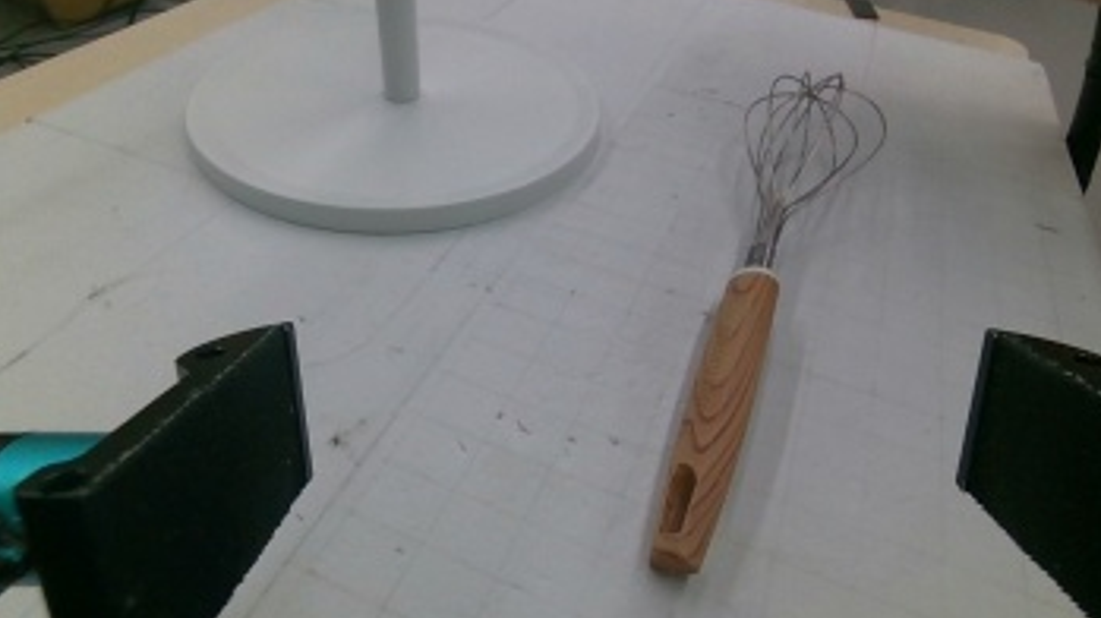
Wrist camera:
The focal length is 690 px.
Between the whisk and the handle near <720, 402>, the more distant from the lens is the whisk.
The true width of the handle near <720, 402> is 1.8 cm.
